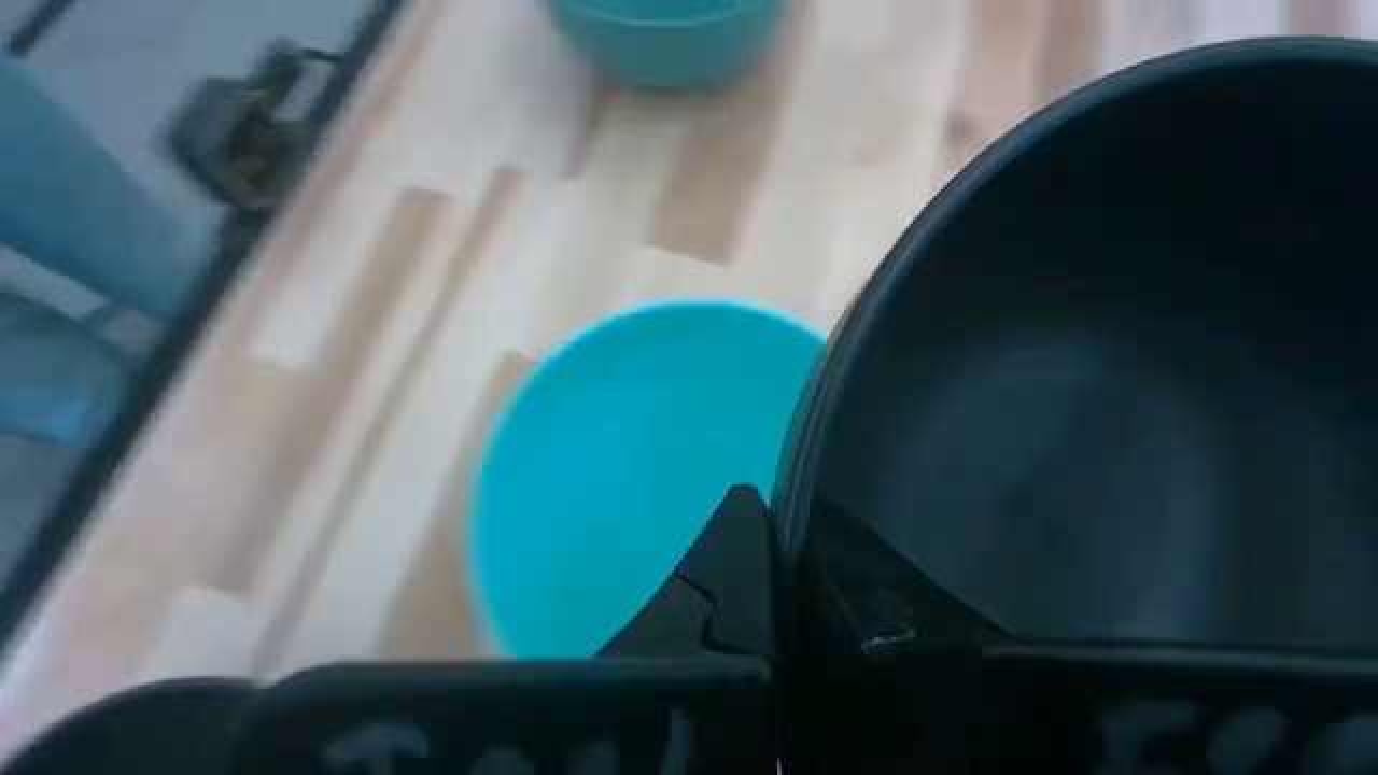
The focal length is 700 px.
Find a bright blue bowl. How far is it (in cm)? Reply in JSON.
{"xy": [642, 423], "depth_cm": 28.2}
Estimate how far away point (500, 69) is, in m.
0.39
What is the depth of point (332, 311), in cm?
33.9
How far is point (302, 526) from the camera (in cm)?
30.1
